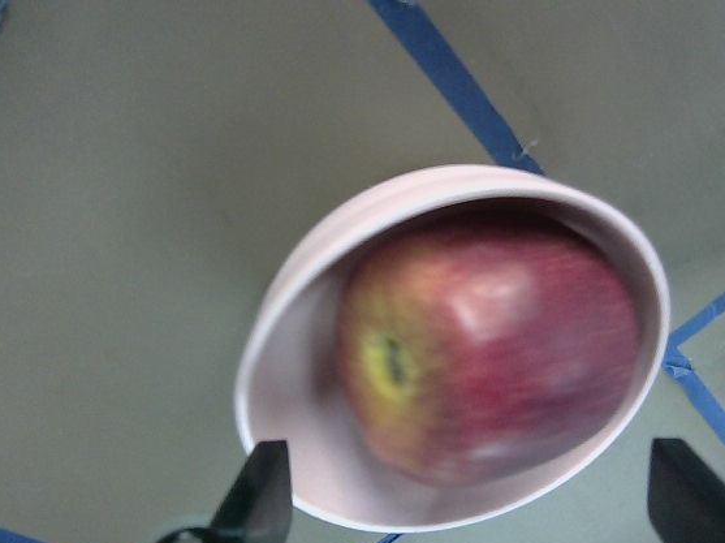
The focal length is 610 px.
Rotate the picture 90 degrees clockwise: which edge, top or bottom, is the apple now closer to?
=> bottom
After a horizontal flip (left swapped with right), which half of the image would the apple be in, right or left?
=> left
